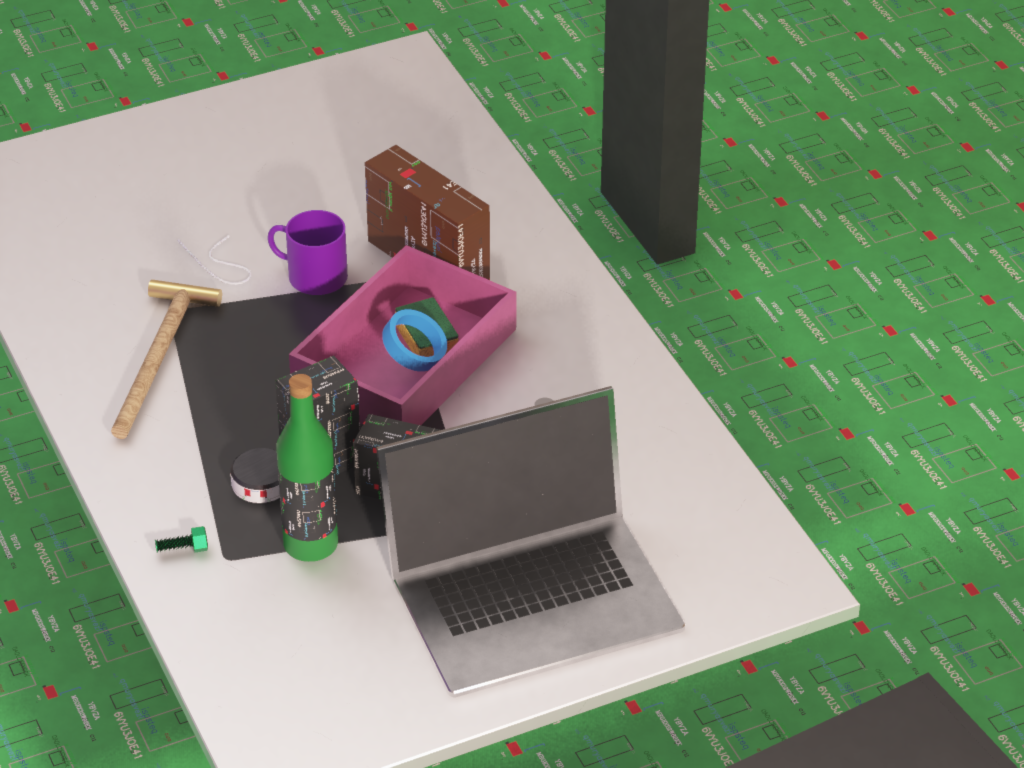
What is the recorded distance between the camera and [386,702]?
3.80 meters

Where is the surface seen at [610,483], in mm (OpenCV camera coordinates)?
(137, 138, 4013)

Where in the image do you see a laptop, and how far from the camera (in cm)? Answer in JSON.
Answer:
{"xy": [519, 544], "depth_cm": 400.4}

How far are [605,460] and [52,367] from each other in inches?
34.60

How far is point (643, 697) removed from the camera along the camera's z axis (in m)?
4.63

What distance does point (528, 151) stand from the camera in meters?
5.70

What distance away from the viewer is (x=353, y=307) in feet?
14.11

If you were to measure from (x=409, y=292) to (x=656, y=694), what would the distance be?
77.8 cm

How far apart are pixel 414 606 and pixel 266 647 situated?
0.683 feet

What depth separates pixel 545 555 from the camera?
3987 millimetres

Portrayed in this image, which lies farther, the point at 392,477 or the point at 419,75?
the point at 419,75

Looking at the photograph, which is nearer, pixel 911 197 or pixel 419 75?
pixel 419 75

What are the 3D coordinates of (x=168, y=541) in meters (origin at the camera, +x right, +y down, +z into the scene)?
(-0.476, 0.218, 3.995)

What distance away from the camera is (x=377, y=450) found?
3855 millimetres

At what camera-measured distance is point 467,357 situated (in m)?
4.25

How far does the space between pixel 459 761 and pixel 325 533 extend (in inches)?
27.69

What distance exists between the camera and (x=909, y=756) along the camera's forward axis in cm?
344.5

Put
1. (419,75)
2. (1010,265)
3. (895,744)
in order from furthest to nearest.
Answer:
(1010,265), (419,75), (895,744)
